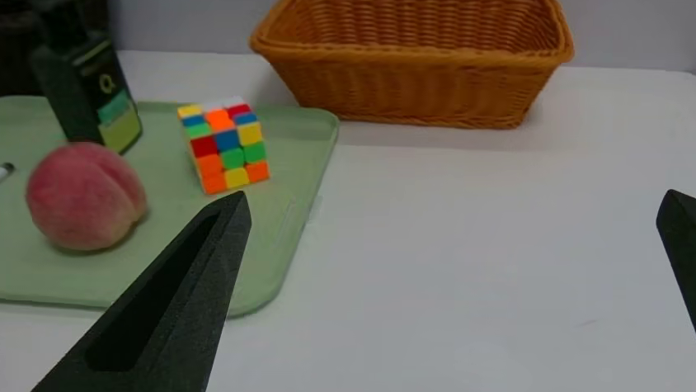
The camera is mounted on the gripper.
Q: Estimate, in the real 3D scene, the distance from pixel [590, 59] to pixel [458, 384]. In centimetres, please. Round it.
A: 49 centimetres.
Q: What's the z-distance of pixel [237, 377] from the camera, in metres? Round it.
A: 0.31 metres.
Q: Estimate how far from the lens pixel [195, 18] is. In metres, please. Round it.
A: 0.70 metres.
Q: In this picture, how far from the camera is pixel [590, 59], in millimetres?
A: 629 millimetres.
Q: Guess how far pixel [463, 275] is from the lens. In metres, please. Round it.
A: 0.36 metres.
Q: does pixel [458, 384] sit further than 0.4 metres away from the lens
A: No.
